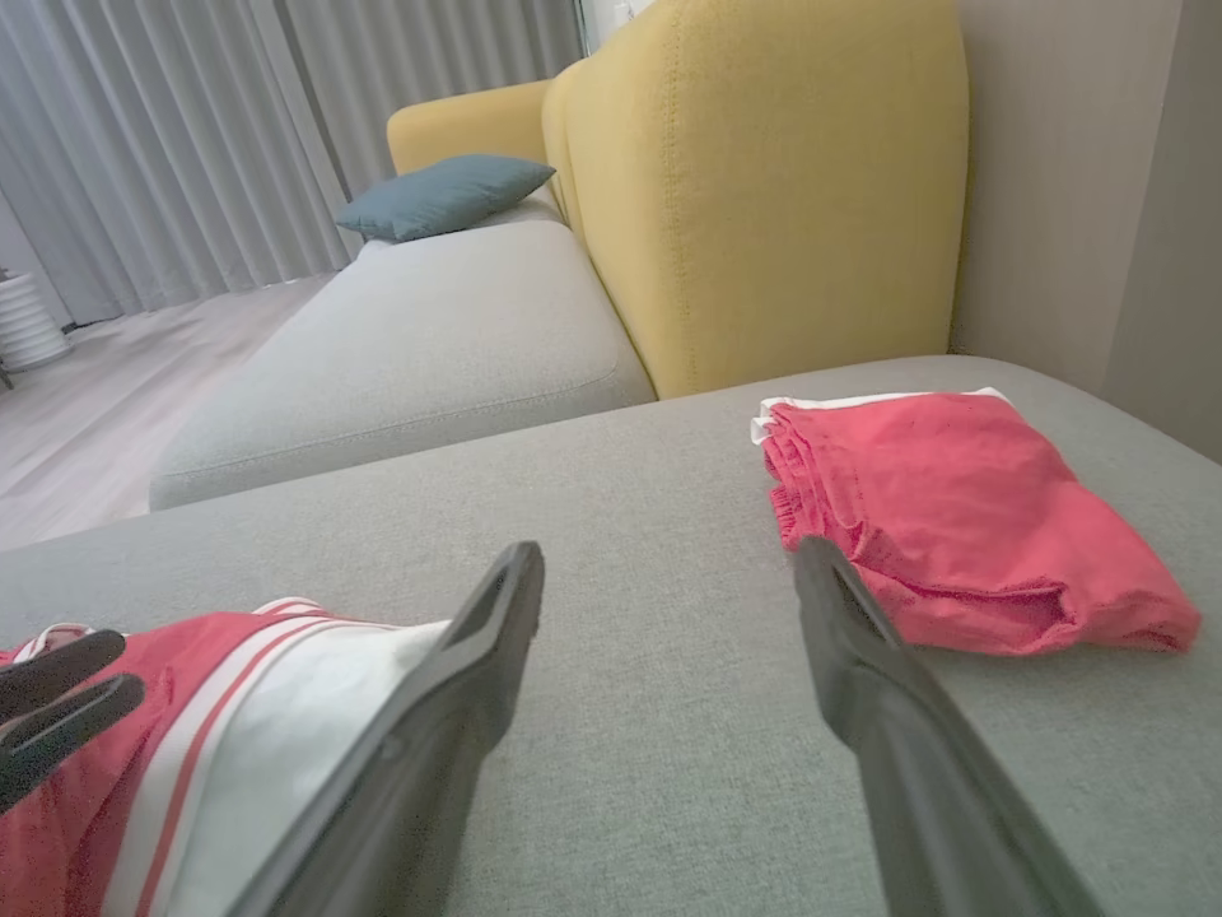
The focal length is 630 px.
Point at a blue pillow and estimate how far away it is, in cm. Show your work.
Position in the image: (430, 201)
Edges: (352, 229), (540, 164)
Size in the image = √((540 - 352)² + (229 - 164)²) = 199 px
Physical size ≈ 53.9 cm
Depth = focal length × physical size / size in the image = 630 × 53.9 / 199 = 170.6 cm
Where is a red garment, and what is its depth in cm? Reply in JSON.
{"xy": [1007, 571], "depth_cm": 25.7}
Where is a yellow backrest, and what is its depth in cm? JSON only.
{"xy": [758, 125], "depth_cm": 51.8}
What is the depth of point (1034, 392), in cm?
45.3
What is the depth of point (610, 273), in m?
0.941
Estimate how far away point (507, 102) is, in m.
2.494
